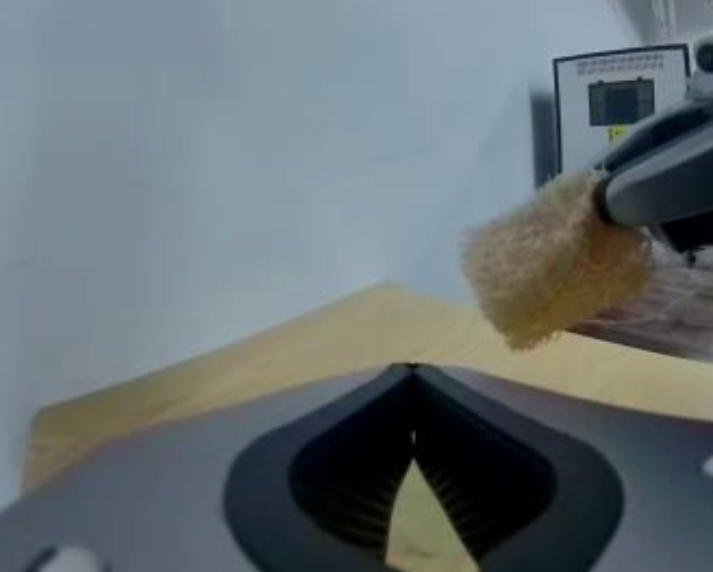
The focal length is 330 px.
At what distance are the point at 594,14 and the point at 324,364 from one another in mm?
2249

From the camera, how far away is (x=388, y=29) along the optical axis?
1.598 ft

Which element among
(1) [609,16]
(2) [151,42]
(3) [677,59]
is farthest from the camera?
(1) [609,16]

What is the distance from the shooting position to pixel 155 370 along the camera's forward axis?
1.448 ft

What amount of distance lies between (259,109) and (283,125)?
0.140ft

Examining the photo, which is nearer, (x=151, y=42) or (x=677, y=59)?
(x=151, y=42)

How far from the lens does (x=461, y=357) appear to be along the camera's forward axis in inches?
15.40

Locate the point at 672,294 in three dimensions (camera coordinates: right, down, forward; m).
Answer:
(1.739, 0.158, 1.369)

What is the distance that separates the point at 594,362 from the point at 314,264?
42.5cm

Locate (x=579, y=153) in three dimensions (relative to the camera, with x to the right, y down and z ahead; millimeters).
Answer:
(672, -376, 788)

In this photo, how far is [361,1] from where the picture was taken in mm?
439

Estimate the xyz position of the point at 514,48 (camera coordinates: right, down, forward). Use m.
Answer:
(0.464, -0.696, 0.732)

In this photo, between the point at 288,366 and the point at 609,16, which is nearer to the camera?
the point at 288,366

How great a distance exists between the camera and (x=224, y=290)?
1.554ft

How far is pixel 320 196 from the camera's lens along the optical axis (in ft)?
1.706

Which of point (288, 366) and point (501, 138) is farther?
point (501, 138)

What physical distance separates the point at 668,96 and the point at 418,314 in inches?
34.31

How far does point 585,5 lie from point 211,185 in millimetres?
2016

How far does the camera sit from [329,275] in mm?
574

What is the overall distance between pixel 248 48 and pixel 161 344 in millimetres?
427

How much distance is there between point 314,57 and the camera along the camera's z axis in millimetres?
435

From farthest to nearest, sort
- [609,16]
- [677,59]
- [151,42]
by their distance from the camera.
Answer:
[609,16] → [677,59] → [151,42]

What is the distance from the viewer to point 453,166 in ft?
2.256
